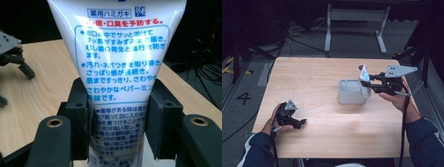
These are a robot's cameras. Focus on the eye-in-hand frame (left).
Check which of point (66, 17) and point (47, 83) is farther from the camera. point (47, 83)
How far away does the white toothpaste tube at (121, 67) sit from the point where this was shot? A rough figure will do. 80 millimetres
Say the depth of point (175, 11). A rough figure will do. 80 millimetres
